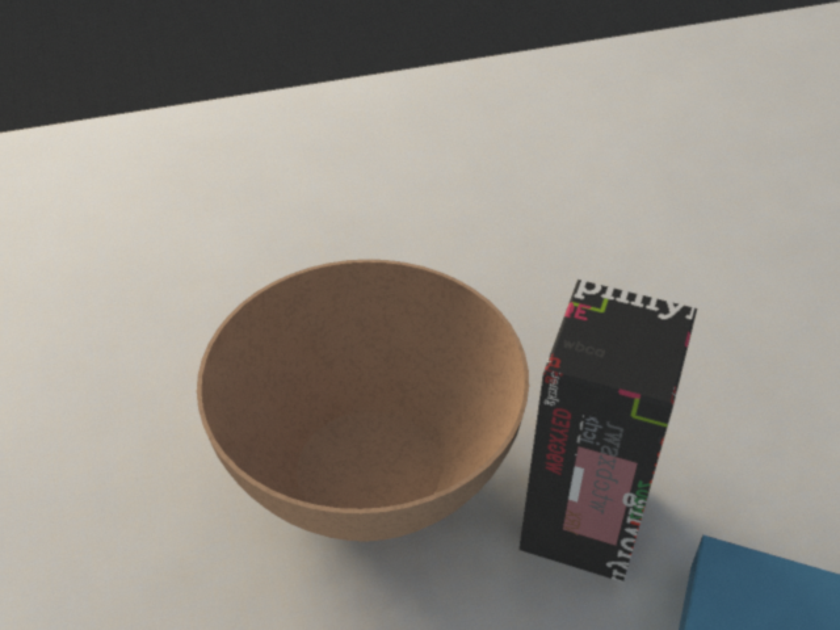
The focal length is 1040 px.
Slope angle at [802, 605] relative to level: 0 deg
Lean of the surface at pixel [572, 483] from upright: 0 deg
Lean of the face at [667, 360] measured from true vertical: 90 deg
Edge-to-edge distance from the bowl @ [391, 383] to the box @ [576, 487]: 0.005 m
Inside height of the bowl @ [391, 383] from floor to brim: 0.041 m
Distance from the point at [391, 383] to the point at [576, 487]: 0.075 m
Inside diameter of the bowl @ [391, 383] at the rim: 0.081 m
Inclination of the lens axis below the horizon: 46 deg
